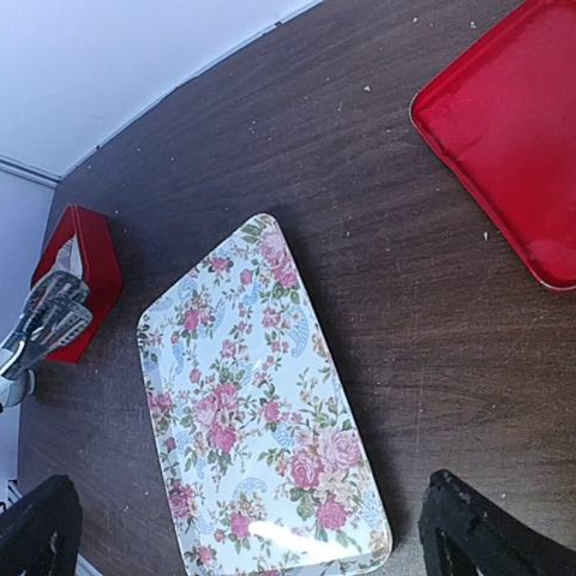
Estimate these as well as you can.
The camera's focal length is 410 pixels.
Of the two sideways gaps around the red lid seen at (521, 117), is the gap to the left border the larger one?
a: yes
b: no
a
If I nudge the red lid horizontally to decrease its separation from the gripper, does it move right or left?
a: right
b: left
b
